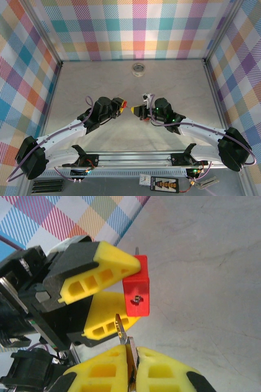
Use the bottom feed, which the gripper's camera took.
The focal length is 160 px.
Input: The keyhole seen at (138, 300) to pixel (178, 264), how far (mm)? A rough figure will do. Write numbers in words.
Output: two hundred sixty-five millimetres
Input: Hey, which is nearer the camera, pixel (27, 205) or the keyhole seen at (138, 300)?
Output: the keyhole seen at (138, 300)
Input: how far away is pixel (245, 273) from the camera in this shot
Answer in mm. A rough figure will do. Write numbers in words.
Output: two hundred fifty-three millimetres
